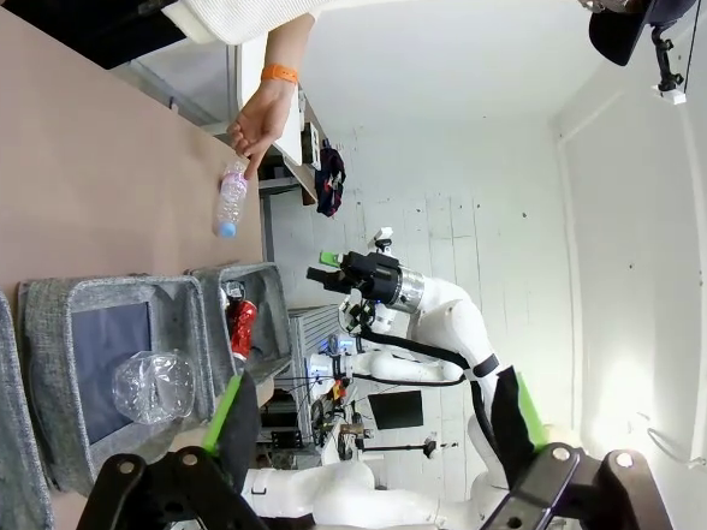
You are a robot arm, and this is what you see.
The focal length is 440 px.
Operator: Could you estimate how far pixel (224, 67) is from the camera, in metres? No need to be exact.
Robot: 2.1 metres
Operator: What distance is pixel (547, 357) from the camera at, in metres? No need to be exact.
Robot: 3.4 metres
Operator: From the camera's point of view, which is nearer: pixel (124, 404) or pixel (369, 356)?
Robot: pixel (124, 404)
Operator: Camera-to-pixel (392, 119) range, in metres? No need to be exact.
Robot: 3.4 metres
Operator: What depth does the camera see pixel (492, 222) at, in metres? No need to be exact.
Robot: 3.5 metres
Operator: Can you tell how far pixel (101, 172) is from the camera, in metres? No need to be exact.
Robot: 0.5 metres
